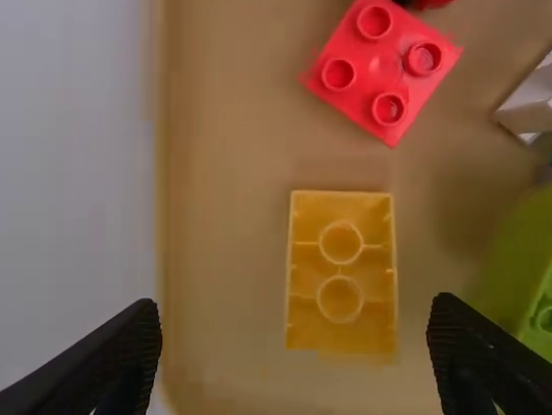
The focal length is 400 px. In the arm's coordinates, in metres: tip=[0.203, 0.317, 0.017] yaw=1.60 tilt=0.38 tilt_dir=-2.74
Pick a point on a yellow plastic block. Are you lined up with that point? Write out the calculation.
Yellow plastic block: at (341, 273)
Going straight down, the gripper lands at: (308, 277)
Offset right in the picture ≈ 0.010 m
Offset up in the picture ≈ 0.001 m
Picture right, in the arm's axes = (cos(yaw), sin(yaw)) = (cos(1.60), sin(1.60)) = (-0.029, 1.000)
Picture up, in the arm's axes = (-sin(yaw), cos(yaw)) = (-1.000, -0.029)
Move = offset right × picture right + offset up × picture up = 0.010 × (-0.029, 1.000) + 0.001 × (-1.000, -0.029) = (-0.001, 0.010) m
Target = tip + move = (0.203, 0.317) + (-0.001, 0.010) = (0.202, 0.327) m
Length of the move = √((-0.001)² + 0.010²) = 0.010 m
Lined up (within 0.02 m)? 0.010 < 0.02, so yes
